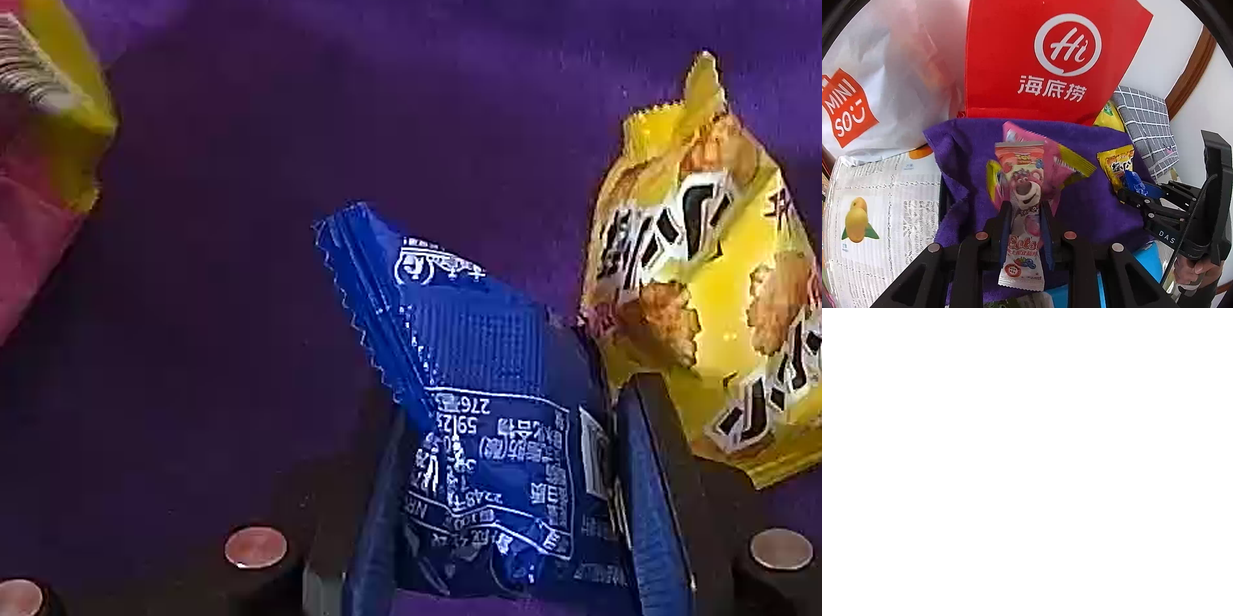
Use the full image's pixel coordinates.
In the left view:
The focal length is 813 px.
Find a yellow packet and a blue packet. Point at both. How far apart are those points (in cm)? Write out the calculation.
Yellow packet: at (714, 295), depth ~ 13.1 cm
Blue packet: at (490, 427), depth ~ 9.4 cm
Offset in the image plane ~ 3.7 cm
Depth offset = 13.1 - 9.4 = 3.7 cm
Total distance = sqrt(offset in the image plane**2 + depth offset**2) = sqrt(3.7**2 + 3.7**2) = 5.2 cm
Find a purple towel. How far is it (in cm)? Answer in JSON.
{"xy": [451, 31], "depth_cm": 21.2}
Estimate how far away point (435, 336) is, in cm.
9.8
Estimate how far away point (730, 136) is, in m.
0.129
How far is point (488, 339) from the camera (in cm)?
10.0
